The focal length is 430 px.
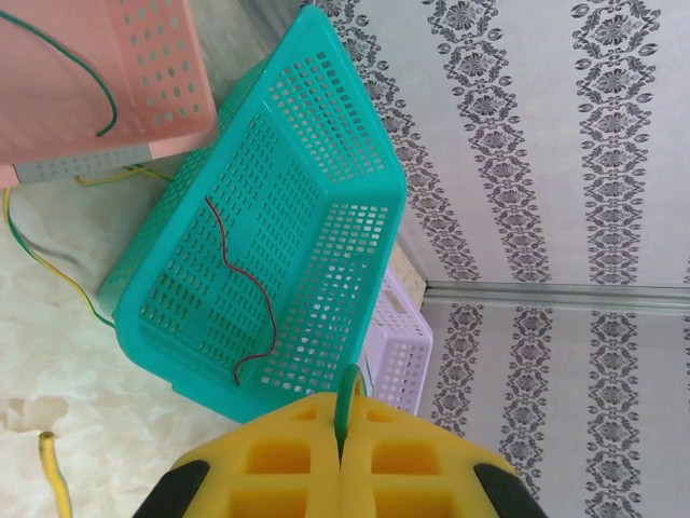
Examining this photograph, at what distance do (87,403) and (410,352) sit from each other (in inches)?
19.55

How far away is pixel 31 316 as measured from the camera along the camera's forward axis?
0.289 meters

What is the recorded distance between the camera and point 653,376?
0.691 metres

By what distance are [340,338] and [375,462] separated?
39.3 cm

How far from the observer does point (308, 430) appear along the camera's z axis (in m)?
0.075

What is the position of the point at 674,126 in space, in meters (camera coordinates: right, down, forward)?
(0.384, -0.155, 0.478)

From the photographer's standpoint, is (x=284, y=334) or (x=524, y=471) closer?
(x=284, y=334)

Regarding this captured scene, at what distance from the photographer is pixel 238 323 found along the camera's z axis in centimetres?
44.7

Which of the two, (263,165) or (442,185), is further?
(442,185)

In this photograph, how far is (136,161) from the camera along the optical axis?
0.871 ft

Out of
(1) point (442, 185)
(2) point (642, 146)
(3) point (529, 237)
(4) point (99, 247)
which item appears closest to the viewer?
(4) point (99, 247)

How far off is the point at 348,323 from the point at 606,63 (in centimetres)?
38.7

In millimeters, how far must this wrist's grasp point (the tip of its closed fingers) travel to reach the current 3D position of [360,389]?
8

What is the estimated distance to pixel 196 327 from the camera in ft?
1.316

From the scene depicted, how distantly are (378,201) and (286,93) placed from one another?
0.578 feet

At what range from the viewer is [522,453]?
723 mm

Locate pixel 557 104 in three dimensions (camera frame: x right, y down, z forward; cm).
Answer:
(26.0, -18.7, 49.6)

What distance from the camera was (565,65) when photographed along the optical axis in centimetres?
45.4

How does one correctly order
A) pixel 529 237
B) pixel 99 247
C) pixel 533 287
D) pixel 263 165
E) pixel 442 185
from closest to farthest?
1. pixel 99 247
2. pixel 263 165
3. pixel 442 185
4. pixel 529 237
5. pixel 533 287

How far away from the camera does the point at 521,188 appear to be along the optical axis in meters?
0.631

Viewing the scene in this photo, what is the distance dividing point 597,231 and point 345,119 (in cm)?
45.4

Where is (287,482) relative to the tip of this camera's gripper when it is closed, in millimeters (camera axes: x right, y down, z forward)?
(-8, -3, -35)

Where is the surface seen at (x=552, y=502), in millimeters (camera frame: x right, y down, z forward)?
(345, 384, 673)

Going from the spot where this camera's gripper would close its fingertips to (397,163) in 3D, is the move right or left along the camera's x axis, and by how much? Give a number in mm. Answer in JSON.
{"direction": "right", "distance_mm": 73}

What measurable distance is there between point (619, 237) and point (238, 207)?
0.587 metres

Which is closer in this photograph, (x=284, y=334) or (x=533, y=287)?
(x=284, y=334)

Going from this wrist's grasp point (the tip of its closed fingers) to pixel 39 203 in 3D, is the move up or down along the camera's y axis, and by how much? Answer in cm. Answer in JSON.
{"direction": "up", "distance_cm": 7.5}
